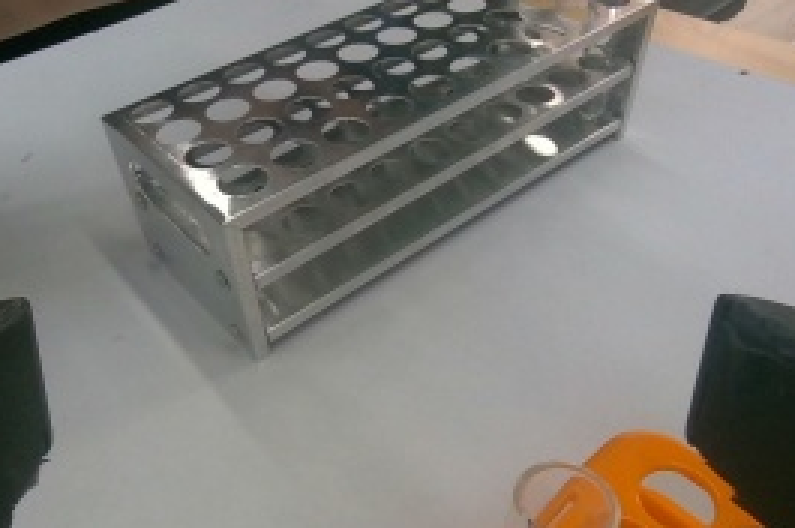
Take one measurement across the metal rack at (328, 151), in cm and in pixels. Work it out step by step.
Actual size ≈ 26.0 cm
Edge pixels: (153, 247), (645, 40)
Size in pixels = sqrt((645 - 153)^2 + (247 - 40)^2) = 534 px
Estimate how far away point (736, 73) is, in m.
0.393
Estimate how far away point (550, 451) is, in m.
0.229
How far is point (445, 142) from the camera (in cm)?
28.3
